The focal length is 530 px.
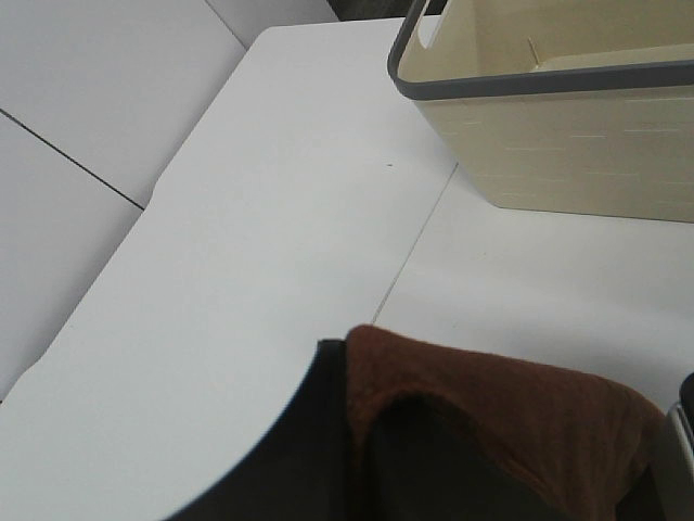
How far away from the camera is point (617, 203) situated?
1.586 feet

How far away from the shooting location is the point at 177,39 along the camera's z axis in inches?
41.61

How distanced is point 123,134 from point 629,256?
86.9 centimetres

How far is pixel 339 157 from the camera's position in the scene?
30.40 inches

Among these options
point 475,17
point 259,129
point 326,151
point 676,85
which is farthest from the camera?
point 259,129

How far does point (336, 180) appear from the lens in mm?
750

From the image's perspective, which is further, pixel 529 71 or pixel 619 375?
pixel 529 71

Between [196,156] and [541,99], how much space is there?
28.99 inches

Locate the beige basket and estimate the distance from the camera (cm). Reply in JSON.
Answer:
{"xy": [564, 141], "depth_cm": 42.1}

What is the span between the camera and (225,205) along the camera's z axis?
2.838 feet

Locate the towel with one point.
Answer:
(510, 406)

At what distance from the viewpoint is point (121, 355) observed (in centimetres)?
80.6

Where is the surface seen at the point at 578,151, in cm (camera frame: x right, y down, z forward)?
(18.5, -6.8, 42.7)

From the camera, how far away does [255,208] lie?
0.817 m

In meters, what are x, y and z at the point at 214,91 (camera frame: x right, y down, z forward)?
(-0.276, -0.307, 1.136)

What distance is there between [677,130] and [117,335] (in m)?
0.778

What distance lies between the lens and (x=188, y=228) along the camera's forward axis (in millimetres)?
885

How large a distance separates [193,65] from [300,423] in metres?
1.118

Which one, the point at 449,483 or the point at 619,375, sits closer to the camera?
the point at 449,483
